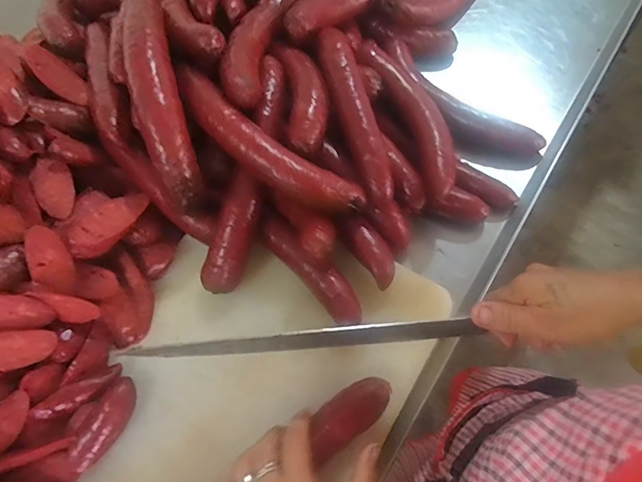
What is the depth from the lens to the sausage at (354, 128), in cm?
44.7
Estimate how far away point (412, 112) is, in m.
0.476
